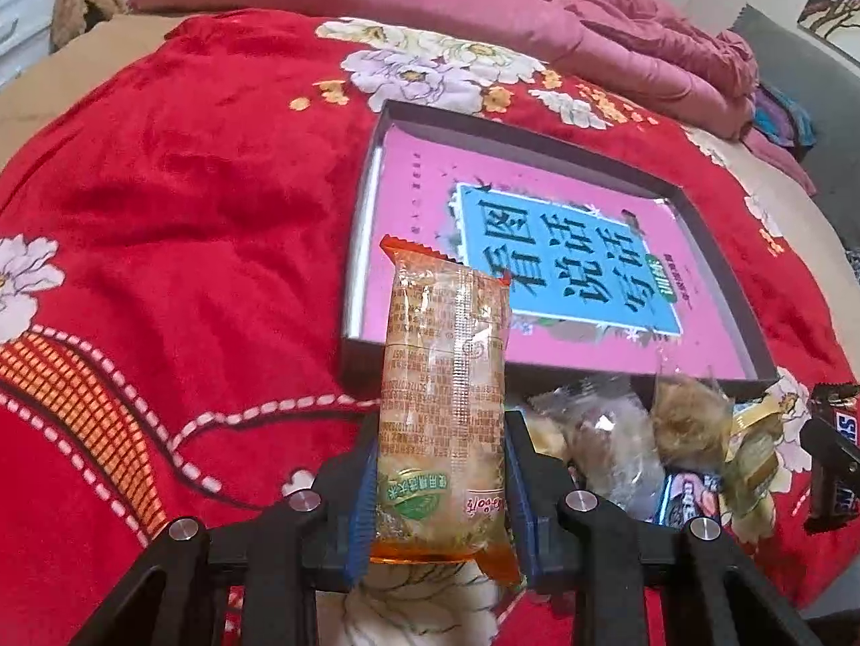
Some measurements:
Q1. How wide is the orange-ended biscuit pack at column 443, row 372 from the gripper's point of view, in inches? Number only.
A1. 1.3

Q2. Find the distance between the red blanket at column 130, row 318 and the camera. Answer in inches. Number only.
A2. 6.0

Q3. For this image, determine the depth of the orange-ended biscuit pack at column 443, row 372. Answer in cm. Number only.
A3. 10.9

